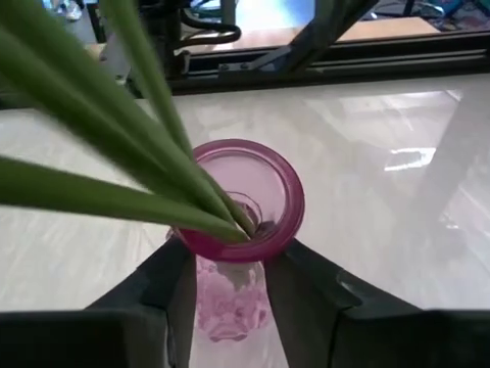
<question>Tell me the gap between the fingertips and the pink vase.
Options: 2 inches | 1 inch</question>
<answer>1 inch</answer>
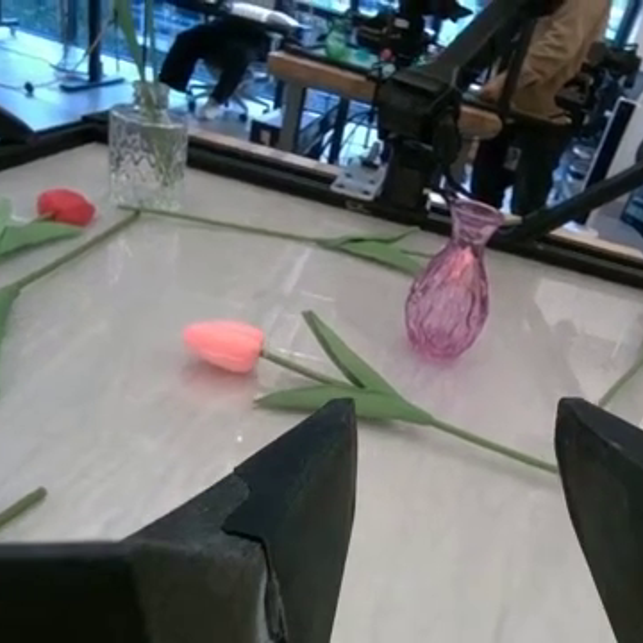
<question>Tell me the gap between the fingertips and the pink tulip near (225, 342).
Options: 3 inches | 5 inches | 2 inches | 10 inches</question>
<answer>10 inches</answer>
